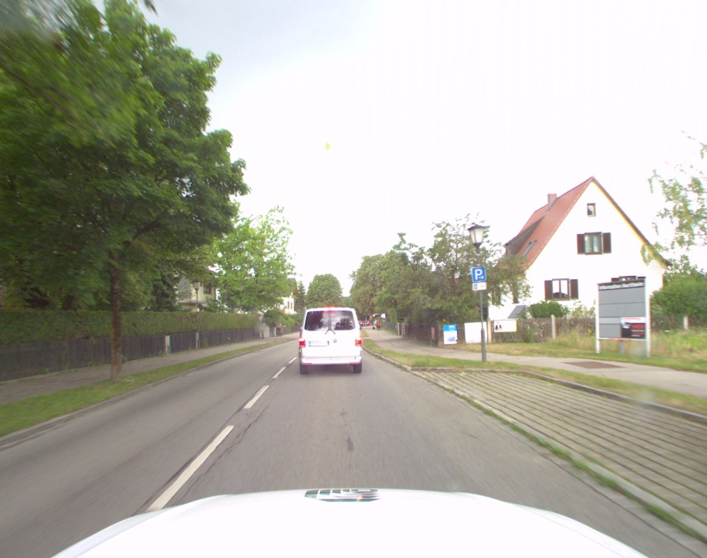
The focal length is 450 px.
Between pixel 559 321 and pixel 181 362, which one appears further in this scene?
pixel 559 321

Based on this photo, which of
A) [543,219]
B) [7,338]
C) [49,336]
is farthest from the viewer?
[543,219]

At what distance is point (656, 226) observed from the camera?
81.2ft

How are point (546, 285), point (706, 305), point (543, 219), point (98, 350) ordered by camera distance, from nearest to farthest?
point (98, 350), point (706, 305), point (546, 285), point (543, 219)

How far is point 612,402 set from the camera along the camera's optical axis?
735cm

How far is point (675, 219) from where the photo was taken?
23.5 meters

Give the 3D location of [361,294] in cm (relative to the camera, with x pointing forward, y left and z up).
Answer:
(7352, -120, -269)

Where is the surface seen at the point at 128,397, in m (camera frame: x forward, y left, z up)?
(10.20, 5.37, -2.78)

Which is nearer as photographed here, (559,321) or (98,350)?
(98,350)

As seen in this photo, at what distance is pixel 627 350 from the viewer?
1529 centimetres

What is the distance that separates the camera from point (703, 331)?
20.0 m

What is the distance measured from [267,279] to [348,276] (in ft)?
135

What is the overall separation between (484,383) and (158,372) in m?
10.7

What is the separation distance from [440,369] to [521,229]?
27.1m

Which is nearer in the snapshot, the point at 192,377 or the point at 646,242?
the point at 192,377

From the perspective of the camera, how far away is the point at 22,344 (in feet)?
42.1

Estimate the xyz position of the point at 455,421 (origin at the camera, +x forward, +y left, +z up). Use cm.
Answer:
(669, -153, -215)

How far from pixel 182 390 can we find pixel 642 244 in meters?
27.9

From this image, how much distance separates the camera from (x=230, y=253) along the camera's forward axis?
4218cm

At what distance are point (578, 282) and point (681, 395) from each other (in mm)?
22275

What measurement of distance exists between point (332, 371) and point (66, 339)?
30.5 ft

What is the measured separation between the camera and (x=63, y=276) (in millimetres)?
11318

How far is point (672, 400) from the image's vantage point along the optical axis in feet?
22.1
